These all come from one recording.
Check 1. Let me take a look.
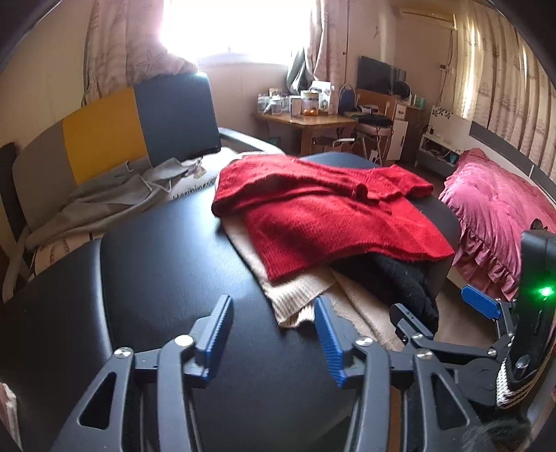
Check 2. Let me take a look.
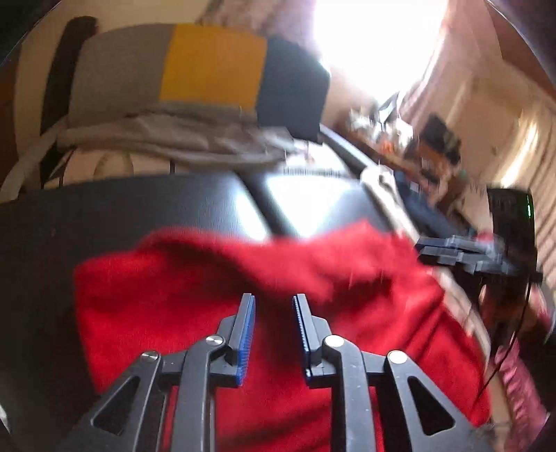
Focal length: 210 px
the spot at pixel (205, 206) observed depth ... 27.6 centimetres
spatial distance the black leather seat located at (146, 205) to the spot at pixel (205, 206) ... 8.2 centimetres
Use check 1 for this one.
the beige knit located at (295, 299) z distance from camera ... 26.8 centimetres
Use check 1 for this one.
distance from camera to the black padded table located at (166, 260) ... 34.7 centimetres
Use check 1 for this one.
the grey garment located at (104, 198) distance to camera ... 62.7 centimetres
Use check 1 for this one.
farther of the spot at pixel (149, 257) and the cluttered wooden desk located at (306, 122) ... the cluttered wooden desk located at (306, 122)
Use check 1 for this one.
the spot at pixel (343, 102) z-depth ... 144.8 centimetres
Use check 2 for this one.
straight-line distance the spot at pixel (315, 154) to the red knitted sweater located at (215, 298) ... 76.6 centimetres
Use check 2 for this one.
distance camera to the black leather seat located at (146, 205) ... 24.1 centimetres
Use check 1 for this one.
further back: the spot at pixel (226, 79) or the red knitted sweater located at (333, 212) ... the spot at pixel (226, 79)
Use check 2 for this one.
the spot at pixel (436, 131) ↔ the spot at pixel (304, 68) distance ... 203.9 centimetres
